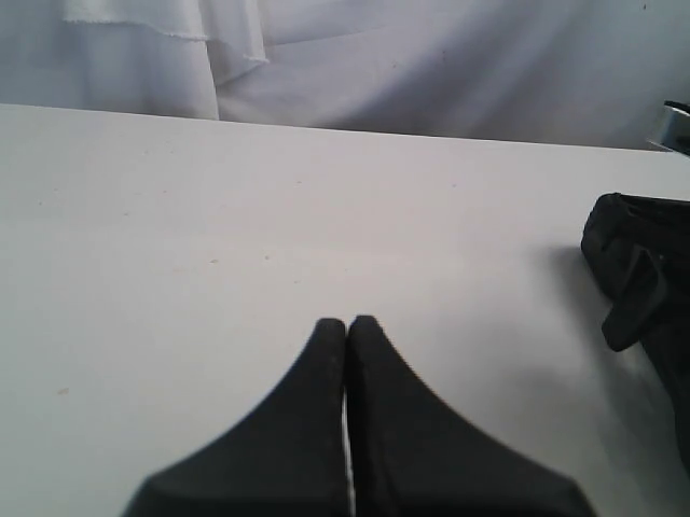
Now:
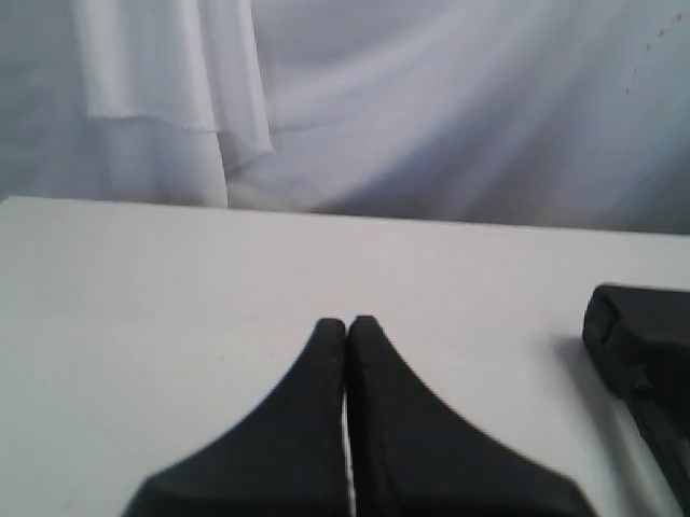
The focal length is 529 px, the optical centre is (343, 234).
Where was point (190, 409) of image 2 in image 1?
[183, 311]
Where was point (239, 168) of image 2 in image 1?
[231, 82]
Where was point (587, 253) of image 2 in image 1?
[589, 169]
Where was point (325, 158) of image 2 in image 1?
[321, 72]
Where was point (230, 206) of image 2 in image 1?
[221, 119]
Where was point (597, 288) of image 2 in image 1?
[601, 197]
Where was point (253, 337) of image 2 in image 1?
[247, 245]
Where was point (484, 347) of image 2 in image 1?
[481, 257]
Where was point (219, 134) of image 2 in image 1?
[208, 42]
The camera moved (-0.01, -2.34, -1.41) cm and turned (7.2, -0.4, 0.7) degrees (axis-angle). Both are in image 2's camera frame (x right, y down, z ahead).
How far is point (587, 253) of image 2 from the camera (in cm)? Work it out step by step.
Match in image 1: (589, 169)
Lens distortion: small
Corrected for the turn = (589, 169) rotated by (-7.2, 0.4, -0.7) degrees = (591, 233)
Disparity in y = 233 - 253 = -20 px
Pixels from centre = 233 - 234 = -1 px
Depth = (focal length · move down - pixels from centre · move ahead) / disparity = (529 · (-2.34) - (-1) · (-1.41)) / (-20) = (-1237.86 - 1.41) / (-20) = -1239.27 / (-20) = 62.0 cm
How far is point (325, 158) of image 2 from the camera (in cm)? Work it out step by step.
Match in image 1: (321, 72)
Lens distortion: small
Corrected for the turn = (321, 72) rotated by (-7.2, 0.4, -0.7) degrees = (324, 143)
Disparity in y = 143 - 158 = -15 px
Pixels from centre = 143 - 234 = -91 px
Depth = (focal length · move down - pixels from centre · move ahead) / disparity = (529 · (-2.34) - (-91) · (-1.41)) / (-15) = (-1237.86 - 128.31) / (-15) = -1366.17 / (-15) = 91.1 cm
